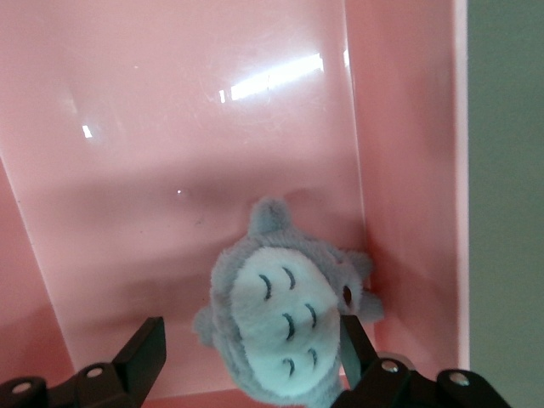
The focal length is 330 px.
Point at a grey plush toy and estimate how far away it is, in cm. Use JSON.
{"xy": [284, 285], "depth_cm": 14.9}
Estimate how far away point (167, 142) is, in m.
0.196
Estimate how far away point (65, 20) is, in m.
0.179
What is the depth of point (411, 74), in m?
0.127
